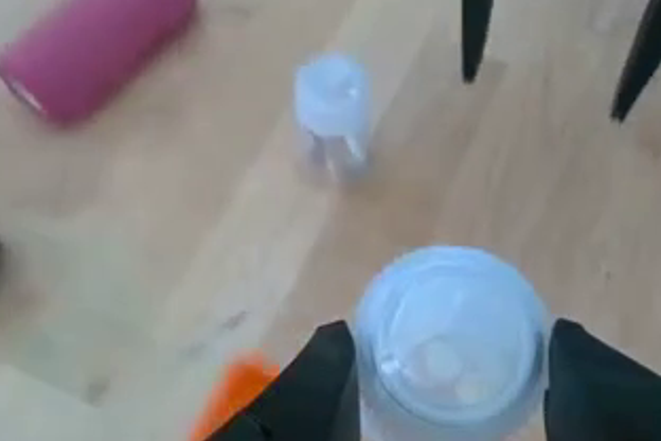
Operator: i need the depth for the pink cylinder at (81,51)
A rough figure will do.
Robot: around 33 cm
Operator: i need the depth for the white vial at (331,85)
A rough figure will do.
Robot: around 29 cm
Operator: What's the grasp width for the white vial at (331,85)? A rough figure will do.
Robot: around 3 cm
